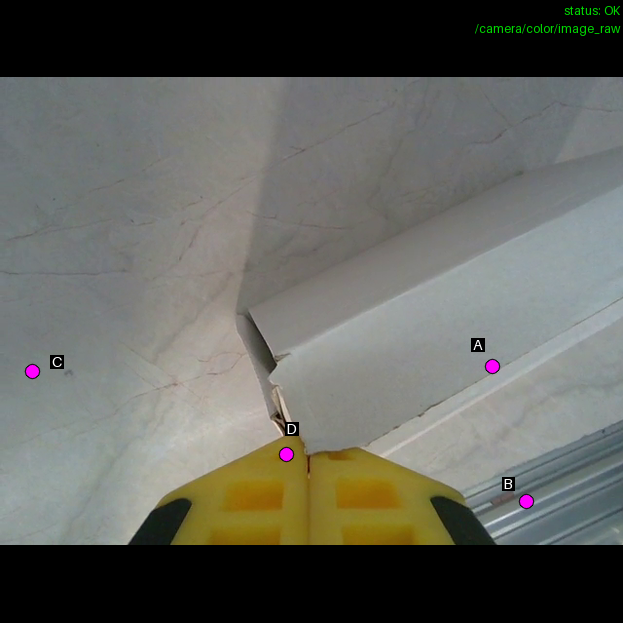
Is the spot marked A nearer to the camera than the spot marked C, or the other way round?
the spot marked A
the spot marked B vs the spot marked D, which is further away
the spot marked B
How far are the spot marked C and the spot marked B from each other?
~35 centimetres
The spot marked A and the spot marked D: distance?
~6 centimetres
